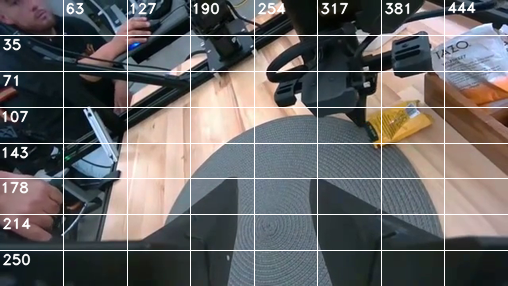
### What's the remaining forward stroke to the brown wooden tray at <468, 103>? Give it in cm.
16.3 cm

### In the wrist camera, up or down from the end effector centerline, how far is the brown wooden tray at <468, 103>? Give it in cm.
up 0.3 cm

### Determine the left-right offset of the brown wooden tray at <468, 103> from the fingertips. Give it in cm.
right 21.0 cm

